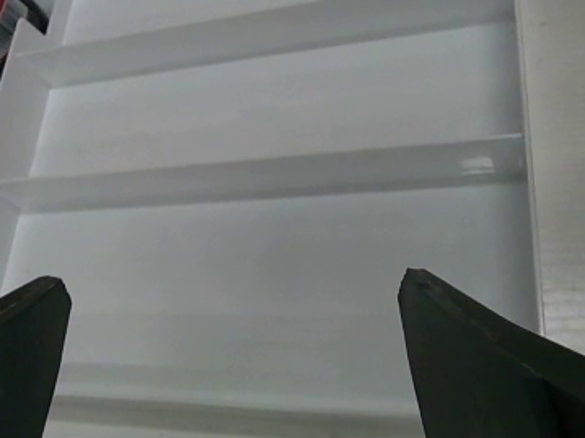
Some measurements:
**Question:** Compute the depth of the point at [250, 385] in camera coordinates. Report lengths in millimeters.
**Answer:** Approximately 271 millimeters.

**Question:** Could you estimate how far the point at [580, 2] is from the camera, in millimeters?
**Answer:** Around 288 millimeters.

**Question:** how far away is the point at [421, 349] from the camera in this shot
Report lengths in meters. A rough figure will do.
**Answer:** It's about 0.13 meters away.

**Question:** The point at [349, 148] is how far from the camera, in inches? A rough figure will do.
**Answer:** The point at [349, 148] sits about 12 inches away.

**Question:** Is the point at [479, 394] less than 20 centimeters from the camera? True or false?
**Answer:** True

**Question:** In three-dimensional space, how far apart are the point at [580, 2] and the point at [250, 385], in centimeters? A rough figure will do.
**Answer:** About 22 centimeters.

